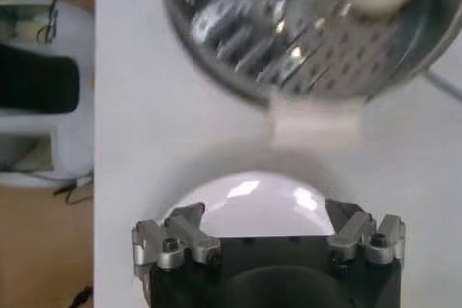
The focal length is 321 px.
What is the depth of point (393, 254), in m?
0.154
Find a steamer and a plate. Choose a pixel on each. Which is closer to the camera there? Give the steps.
Steamer: pixel (237, 34), depth ≈ 33.2 cm
Plate: pixel (251, 199), depth ≈ 45.6 cm
Compare the depths: 33.2 < 45.6
Closer to the camera: steamer
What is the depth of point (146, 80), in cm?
47.1
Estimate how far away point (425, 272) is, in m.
0.481
